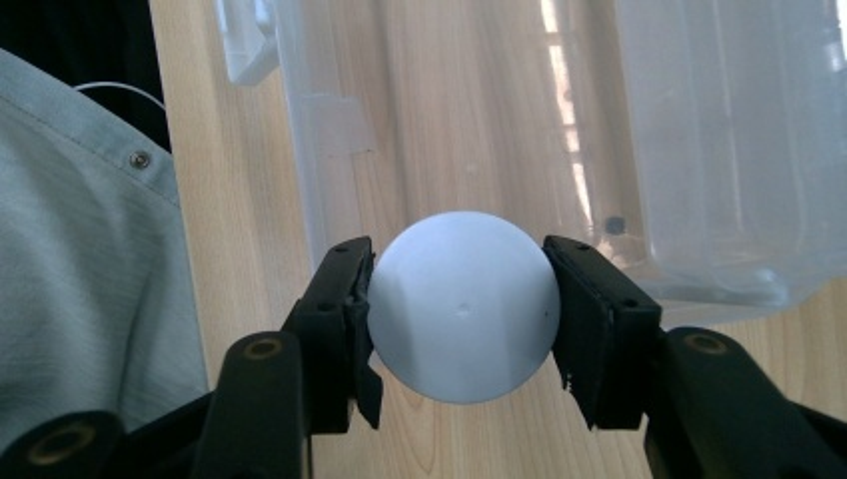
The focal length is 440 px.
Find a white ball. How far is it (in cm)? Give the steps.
Position in the image: (460, 304)
Opposite edges: (464, 212), (464, 404)
Apparent span = 404 − 212 = 192 px
Real span ≈ 3.9 cm
Distance = focal length × real span ÷ apparent span = 440 × 3.9 ÷ 192 = 8.9 cm
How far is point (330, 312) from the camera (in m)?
0.072
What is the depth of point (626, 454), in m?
0.258
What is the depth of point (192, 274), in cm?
24.8
